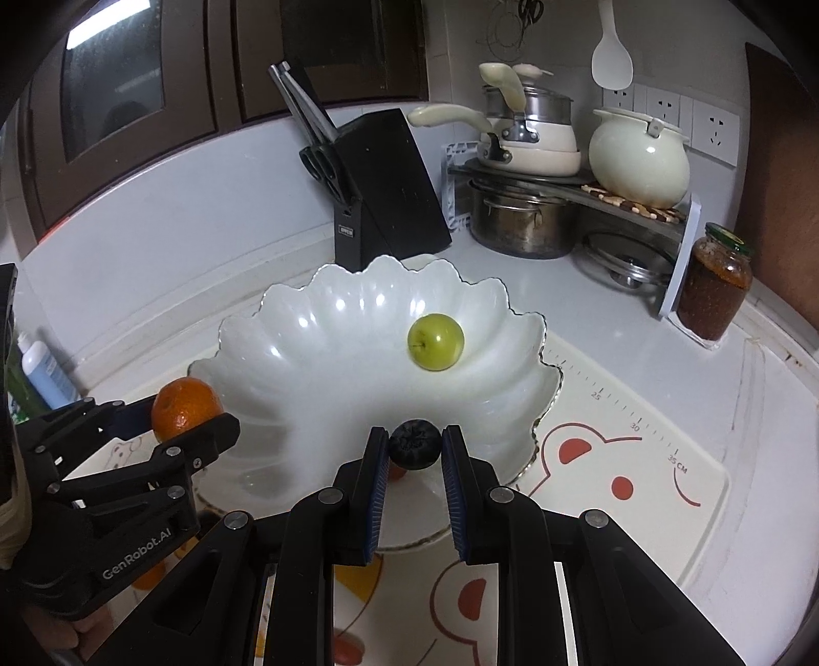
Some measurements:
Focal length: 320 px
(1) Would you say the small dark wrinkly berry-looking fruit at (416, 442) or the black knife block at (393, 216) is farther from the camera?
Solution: The black knife block.
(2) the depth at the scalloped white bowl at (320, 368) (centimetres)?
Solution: 29.6 centimetres.
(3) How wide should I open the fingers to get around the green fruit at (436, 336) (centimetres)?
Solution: About 4.8 centimetres.
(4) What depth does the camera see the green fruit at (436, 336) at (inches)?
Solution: 10.2 inches from the camera.
